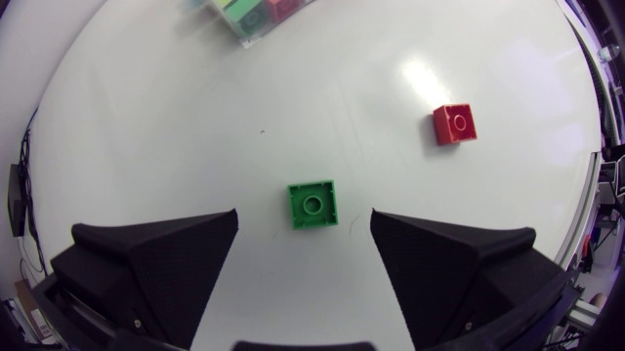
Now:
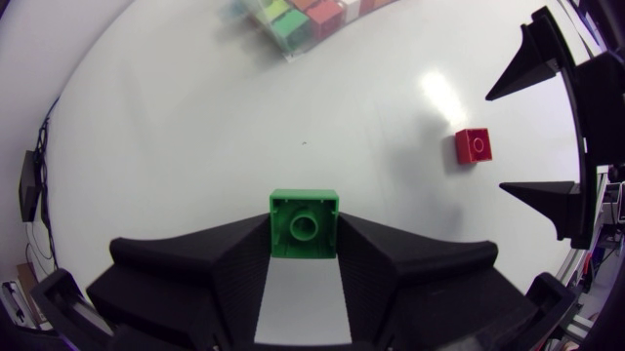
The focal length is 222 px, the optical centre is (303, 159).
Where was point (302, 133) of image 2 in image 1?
[260, 120]
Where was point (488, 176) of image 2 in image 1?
[474, 157]
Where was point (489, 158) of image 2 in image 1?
[473, 137]
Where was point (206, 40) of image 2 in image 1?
[166, 35]
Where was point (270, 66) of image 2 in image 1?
[227, 54]
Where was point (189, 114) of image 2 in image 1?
[149, 111]
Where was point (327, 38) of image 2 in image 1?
[287, 20]
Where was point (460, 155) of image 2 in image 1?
[440, 135]
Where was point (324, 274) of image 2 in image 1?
[296, 274]
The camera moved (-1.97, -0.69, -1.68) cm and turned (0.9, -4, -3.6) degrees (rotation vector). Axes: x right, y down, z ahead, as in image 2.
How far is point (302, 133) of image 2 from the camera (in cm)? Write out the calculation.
In image 1: (260, 120)
Lens distortion: small
With the camera's turn undone = (260, 120) rotated by (-0.9, 4, 3.6) degrees = (278, 122)
Parallax in x = 278 - 302 = -24 px
Pixels from centre = 278 - 303 = -25 px
Depth = (focal length * move right - pixels from centre * move ahead) / parallax = (222 * (-1.97) - (-25) * (-1.68)) / (-24) = (-437.34 - 42) / (-24) = -479.34 / (-24) = 20.0 cm
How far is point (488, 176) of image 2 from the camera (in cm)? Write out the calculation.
In image 1: (474, 157)
Lens distortion: too large to triangulate
Depth by eye ~ 17.2 cm
